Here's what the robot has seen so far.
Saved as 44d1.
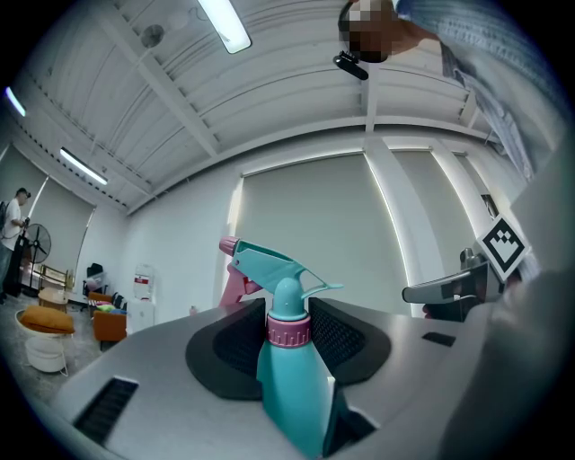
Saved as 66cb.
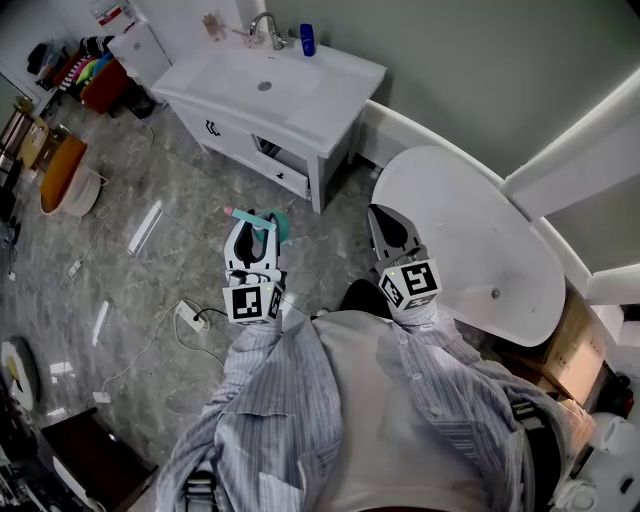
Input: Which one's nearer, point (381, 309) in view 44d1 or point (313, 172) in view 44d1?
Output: When point (381, 309) in view 44d1 and point (313, 172) in view 44d1 are compared by distance to the camera, the closer is point (381, 309) in view 44d1.
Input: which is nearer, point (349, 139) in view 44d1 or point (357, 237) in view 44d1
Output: Of point (349, 139) in view 44d1 and point (357, 237) in view 44d1, the shallower in depth is point (357, 237) in view 44d1.
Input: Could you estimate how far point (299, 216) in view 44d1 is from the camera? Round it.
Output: The camera sees point (299, 216) in view 44d1 at a depth of 1.3 meters.
